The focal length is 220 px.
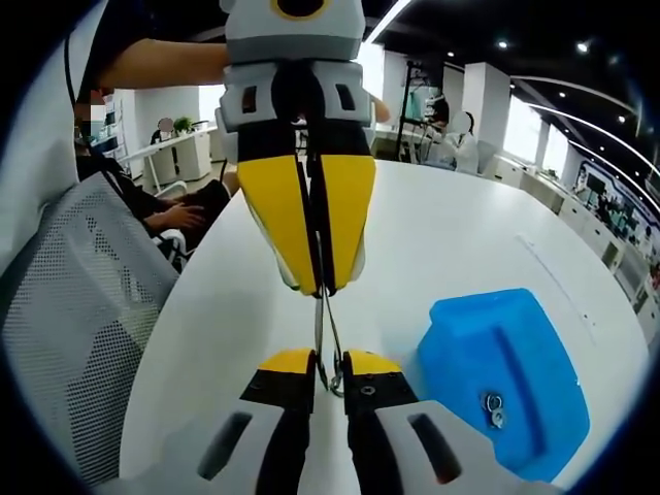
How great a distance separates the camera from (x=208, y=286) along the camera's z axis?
20.2 centimetres

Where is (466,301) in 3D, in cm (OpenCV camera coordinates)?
(9.9, 3.6, 13.6)

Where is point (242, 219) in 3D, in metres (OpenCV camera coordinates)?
(-0.137, -0.052, 0.315)

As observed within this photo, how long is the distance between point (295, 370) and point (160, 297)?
0.212 m

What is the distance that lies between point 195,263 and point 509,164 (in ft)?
12.085

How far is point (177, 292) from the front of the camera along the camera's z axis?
0.189 m

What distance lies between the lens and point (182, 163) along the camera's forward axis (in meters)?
2.532

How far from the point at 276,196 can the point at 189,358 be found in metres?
0.159

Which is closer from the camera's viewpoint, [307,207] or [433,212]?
[307,207]

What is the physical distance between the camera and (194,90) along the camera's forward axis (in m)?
2.885

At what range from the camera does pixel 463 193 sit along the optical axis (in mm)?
498

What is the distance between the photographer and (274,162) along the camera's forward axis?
0.071m

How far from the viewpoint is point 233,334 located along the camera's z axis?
0.162 metres

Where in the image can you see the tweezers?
(327, 330)

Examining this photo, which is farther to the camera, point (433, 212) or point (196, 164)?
point (196, 164)

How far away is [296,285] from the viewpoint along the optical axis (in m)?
0.071

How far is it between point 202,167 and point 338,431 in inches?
140.73

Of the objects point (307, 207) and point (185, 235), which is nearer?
point (307, 207)
